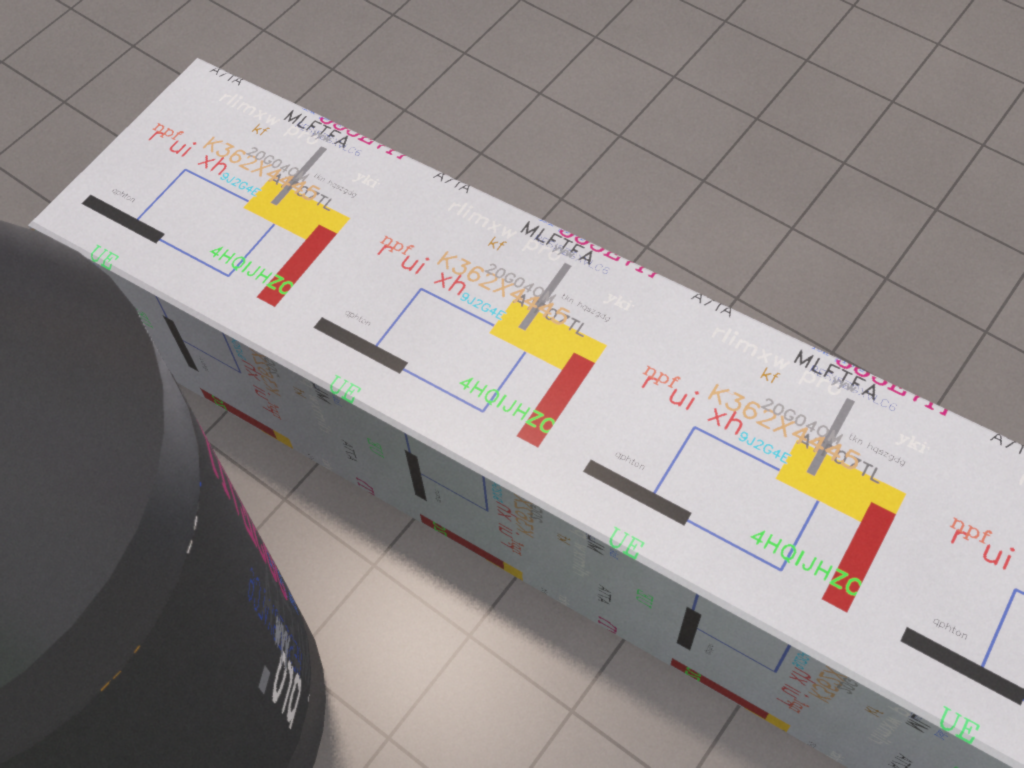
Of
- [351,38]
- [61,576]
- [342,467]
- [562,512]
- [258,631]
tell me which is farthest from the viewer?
[351,38]

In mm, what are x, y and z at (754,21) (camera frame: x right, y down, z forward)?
(58, -86, 283)

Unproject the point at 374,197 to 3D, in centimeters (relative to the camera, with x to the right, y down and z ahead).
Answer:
(-2.4, -3.3, 21.1)

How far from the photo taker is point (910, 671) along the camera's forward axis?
165 mm

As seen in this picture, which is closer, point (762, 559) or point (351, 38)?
point (762, 559)

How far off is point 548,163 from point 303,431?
8.7cm

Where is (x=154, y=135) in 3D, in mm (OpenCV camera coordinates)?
(-66, -46, 220)

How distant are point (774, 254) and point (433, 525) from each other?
0.305 feet

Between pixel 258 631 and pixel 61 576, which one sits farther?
pixel 258 631

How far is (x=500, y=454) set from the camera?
184 mm

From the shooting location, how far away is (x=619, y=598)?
193 mm

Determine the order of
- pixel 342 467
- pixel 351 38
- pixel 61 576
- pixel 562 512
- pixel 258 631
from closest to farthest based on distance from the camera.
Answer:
1. pixel 61 576
2. pixel 258 631
3. pixel 562 512
4. pixel 342 467
5. pixel 351 38

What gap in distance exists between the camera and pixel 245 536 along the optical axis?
154 mm

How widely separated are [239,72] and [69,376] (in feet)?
0.61

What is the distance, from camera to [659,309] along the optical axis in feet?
0.65

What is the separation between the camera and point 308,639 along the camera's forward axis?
7.74 inches

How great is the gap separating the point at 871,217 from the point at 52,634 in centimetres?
19.6

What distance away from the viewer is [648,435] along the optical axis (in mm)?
185

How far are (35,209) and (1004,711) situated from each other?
21.5 centimetres

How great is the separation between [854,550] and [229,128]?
13.3 cm

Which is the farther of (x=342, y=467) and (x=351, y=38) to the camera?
(x=351, y=38)

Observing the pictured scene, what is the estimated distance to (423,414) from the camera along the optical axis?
0.19 m

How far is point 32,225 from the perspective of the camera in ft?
0.69
